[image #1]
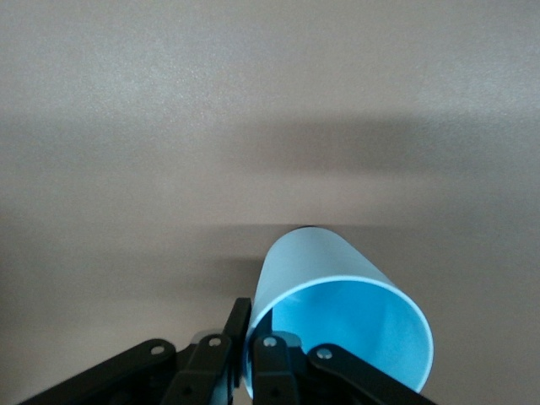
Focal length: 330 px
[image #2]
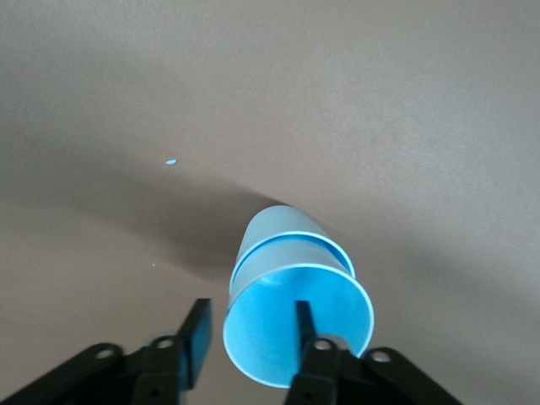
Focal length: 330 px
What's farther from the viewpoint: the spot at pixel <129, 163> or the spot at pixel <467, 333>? The spot at pixel <467, 333>.
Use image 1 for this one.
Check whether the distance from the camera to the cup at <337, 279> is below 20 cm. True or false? True.
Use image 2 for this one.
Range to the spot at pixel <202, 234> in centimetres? 26.3 cm.
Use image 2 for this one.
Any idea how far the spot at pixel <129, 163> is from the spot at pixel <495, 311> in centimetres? 35.1 cm.
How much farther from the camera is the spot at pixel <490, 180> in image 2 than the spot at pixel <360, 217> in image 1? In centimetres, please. 6.9 cm.
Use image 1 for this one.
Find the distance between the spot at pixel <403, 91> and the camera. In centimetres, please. 17.7 cm.
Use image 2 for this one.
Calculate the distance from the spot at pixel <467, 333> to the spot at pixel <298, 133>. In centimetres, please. 25.5 cm.
